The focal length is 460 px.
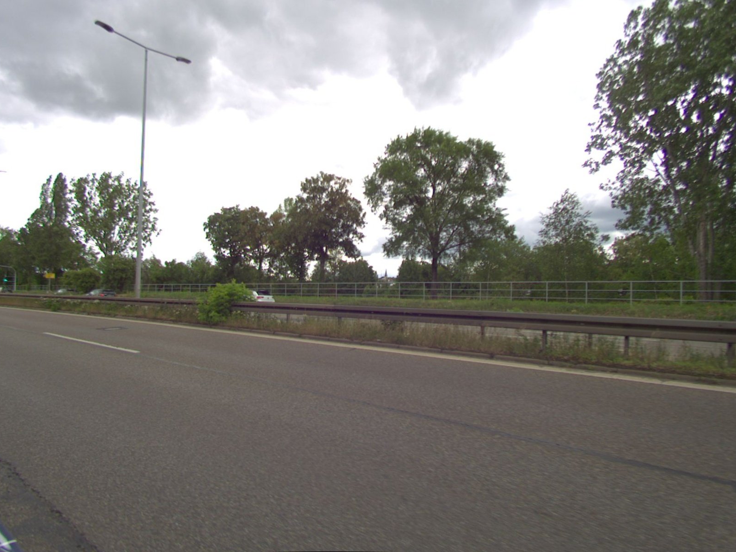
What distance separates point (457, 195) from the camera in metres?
35.9

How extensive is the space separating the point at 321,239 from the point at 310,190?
4450 mm

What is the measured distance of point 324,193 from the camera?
4152 centimetres

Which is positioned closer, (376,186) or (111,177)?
(376,186)

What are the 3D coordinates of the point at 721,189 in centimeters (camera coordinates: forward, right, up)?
(2491, 1802, 430)

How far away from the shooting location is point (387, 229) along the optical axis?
3529cm

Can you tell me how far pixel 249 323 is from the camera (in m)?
12.9

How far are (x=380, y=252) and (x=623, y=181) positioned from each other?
18972mm

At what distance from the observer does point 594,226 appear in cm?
3492

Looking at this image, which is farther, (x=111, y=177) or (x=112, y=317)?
(x=111, y=177)

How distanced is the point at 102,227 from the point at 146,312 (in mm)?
58393

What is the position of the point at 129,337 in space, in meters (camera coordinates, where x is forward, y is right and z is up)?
(11.79, -6.37, -1.59)

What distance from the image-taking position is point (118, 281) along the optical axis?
60534mm

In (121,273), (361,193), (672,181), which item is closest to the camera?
(672,181)

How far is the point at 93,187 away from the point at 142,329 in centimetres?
7035

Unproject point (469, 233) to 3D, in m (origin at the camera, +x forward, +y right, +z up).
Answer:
(35.50, 7.62, 3.15)

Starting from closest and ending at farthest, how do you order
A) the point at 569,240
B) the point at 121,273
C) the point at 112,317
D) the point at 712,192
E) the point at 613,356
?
the point at 613,356
the point at 112,317
the point at 712,192
the point at 569,240
the point at 121,273

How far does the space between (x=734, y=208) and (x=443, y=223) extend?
52.5 ft

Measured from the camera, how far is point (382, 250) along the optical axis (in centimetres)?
4189

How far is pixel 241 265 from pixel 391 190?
27.3 metres

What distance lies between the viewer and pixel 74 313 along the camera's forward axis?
21.0 m

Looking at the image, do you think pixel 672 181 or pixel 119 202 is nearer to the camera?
pixel 672 181

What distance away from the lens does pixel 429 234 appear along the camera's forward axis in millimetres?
37783
